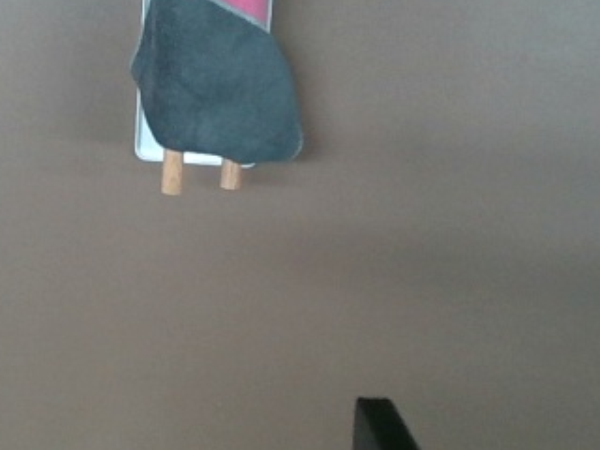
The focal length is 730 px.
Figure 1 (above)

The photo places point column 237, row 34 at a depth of 48.2 cm.
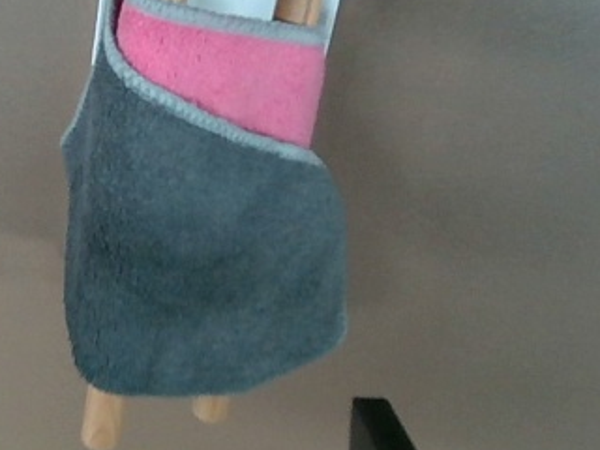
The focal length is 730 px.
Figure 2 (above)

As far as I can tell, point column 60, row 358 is 39.5 cm from the camera.
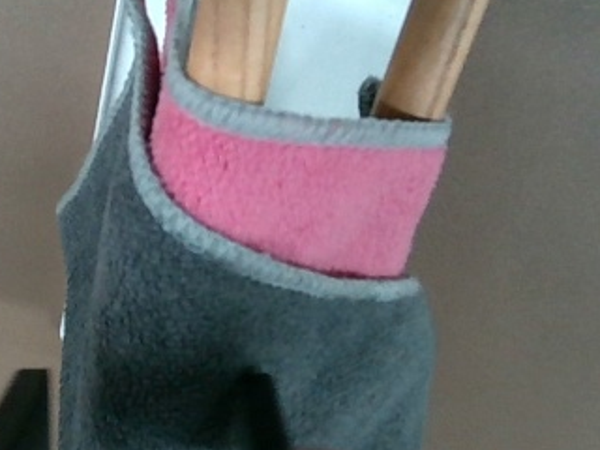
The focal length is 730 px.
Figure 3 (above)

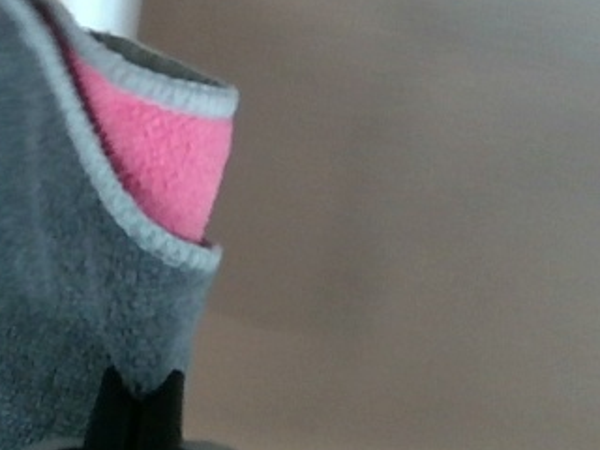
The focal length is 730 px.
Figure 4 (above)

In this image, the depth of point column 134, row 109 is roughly 13.1 cm.
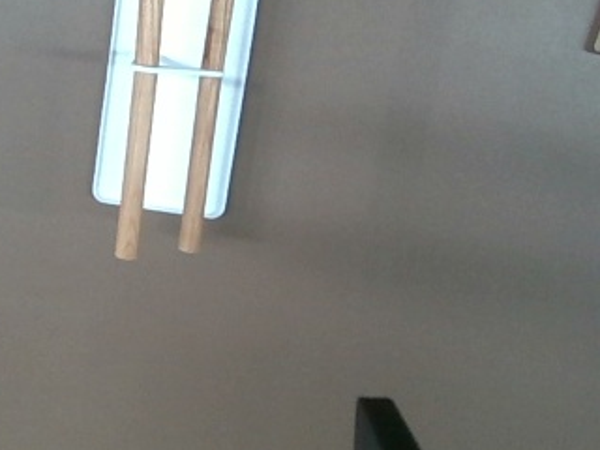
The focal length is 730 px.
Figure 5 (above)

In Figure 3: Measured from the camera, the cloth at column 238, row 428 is 14.9 cm away.
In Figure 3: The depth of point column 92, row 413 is 15.6 cm.
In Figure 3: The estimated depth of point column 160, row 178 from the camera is 12.9 cm.
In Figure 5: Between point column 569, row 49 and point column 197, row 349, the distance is 37.5 cm.
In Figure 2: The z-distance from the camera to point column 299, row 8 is 22.8 cm.
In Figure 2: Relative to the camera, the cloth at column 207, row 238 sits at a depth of 23.4 cm.
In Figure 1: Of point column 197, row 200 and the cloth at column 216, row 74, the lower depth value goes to the cloth at column 216, row 74.
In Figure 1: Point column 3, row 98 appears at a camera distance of 58.3 cm.
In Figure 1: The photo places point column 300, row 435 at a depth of 69.1 cm.
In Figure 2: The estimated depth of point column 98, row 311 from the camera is 23.5 cm.
